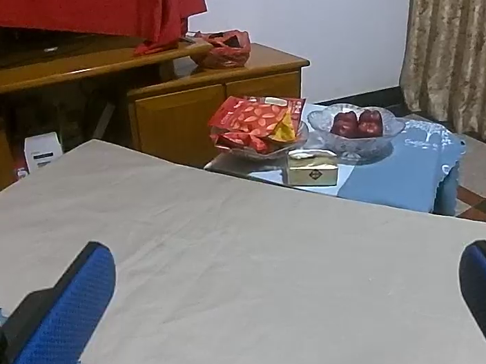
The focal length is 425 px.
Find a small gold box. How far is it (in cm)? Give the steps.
Pixel: (313, 169)
Edges: (284, 168), (338, 168)
Span in the image = 338 - 284 = 54 px
True span ≈ 12.9 cm
Depth = focal length * true span / span in the image = 425 * 12.9 / 54 = 101.5 cm
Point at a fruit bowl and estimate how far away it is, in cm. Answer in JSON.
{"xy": [358, 130], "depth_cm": 113.8}
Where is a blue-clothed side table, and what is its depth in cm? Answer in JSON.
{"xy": [396, 169], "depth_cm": 110.5}
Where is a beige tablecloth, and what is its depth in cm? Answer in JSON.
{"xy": [272, 272], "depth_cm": 72.9}
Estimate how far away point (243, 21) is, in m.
2.161
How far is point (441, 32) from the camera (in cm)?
269.9
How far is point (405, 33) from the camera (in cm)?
294.3
